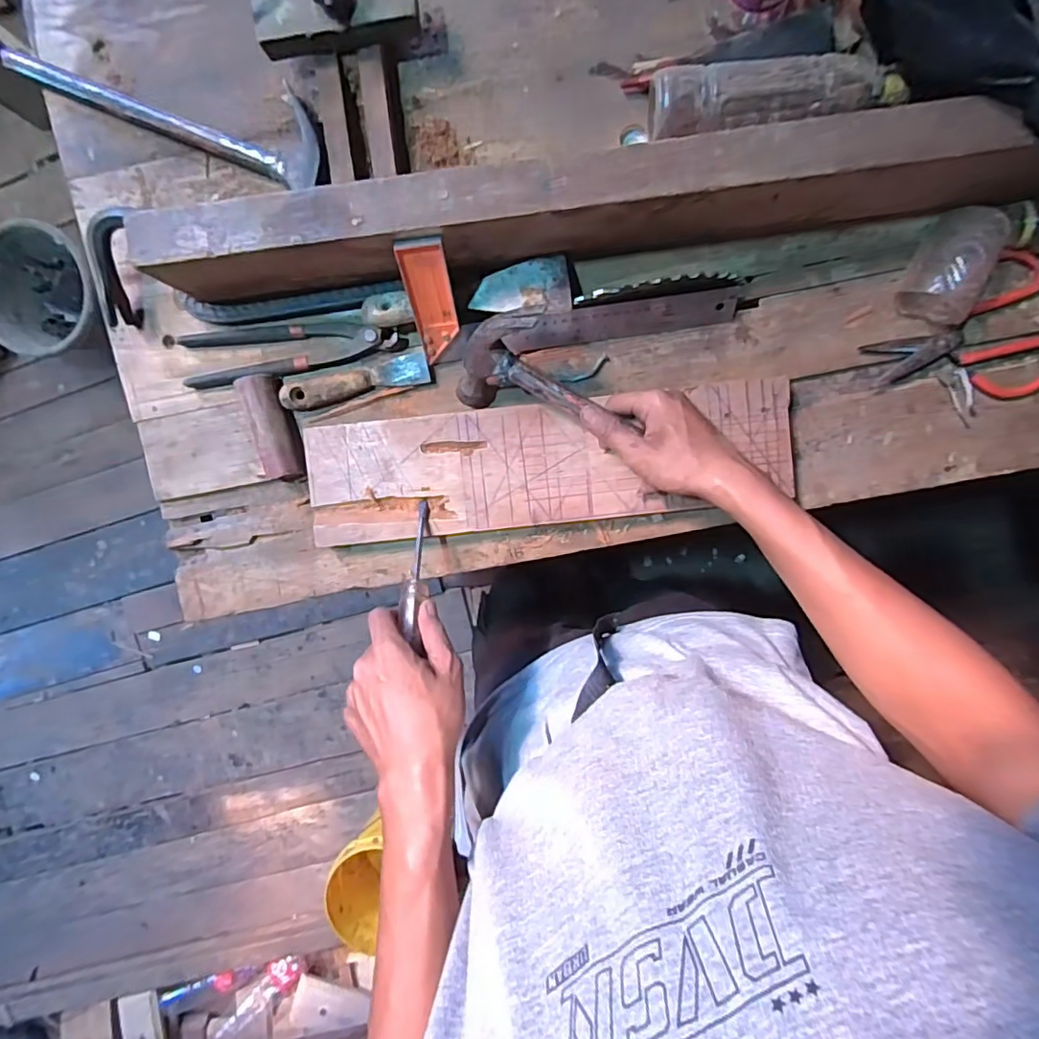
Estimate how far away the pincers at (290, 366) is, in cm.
55.8
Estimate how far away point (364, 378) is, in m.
0.55
